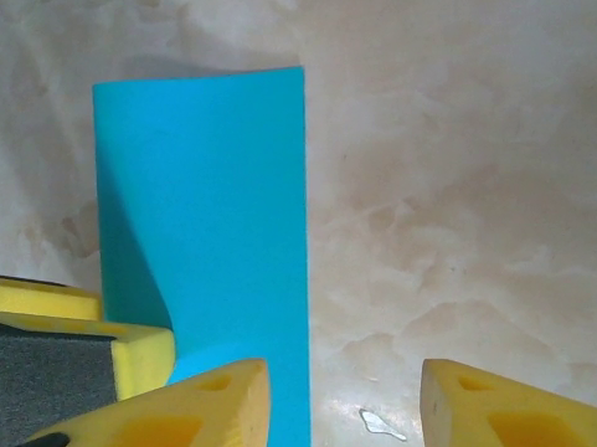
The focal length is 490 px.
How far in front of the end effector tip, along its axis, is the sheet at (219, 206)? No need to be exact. 10 centimetres
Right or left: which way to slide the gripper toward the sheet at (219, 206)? Left
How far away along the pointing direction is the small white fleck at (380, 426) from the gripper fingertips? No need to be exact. 4 centimetres
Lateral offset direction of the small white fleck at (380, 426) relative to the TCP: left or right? Right
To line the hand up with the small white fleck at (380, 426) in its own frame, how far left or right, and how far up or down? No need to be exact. Right by 1 centimetre and down by 6 centimetres
